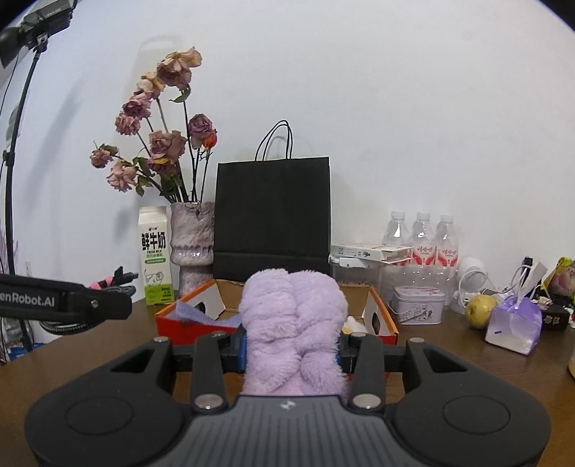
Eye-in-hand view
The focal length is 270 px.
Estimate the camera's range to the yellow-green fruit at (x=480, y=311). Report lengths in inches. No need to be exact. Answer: 16in.
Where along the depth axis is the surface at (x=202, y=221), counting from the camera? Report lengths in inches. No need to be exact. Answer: 24in.
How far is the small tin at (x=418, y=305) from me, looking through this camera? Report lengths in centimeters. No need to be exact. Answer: 48cm.
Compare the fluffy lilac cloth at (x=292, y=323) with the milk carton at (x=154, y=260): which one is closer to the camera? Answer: The fluffy lilac cloth.
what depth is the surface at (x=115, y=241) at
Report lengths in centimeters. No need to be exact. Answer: 81cm.
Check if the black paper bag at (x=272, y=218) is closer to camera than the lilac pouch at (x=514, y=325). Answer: No.
